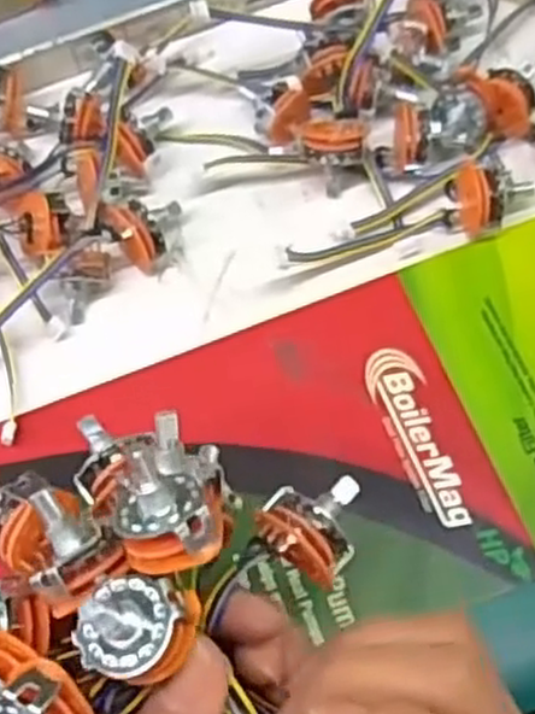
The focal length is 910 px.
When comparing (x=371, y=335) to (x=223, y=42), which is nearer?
(x=371, y=335)

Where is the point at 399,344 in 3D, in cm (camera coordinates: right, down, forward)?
(5.3, -0.4, 36.5)

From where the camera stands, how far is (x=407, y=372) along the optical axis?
0.36 metres

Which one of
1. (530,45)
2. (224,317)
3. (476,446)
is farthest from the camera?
(530,45)

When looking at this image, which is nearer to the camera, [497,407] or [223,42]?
[497,407]

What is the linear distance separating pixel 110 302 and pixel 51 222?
3.9cm

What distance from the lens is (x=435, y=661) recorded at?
217mm

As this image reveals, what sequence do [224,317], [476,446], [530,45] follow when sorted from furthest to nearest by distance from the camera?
[530,45] → [224,317] → [476,446]

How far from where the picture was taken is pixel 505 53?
0.42m

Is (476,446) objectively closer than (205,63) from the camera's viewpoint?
Yes

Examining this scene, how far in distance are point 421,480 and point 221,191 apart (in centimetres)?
15.2

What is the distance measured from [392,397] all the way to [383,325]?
1.26 inches

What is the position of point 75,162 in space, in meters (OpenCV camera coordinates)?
(-0.080, -0.079, 0.392)

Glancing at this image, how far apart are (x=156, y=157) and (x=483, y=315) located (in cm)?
15.4

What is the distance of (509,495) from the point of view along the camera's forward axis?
335 millimetres

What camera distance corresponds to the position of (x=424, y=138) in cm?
38.4

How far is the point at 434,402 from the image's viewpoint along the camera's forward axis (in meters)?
0.35

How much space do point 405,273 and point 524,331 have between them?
54 mm

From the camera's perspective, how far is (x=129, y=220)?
0.37m

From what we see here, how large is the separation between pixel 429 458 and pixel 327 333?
0.07 metres

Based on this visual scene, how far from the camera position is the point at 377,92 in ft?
1.30

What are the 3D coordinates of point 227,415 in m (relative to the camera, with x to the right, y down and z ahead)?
(-0.016, 0.024, 0.355)

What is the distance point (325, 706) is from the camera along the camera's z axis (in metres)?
0.21
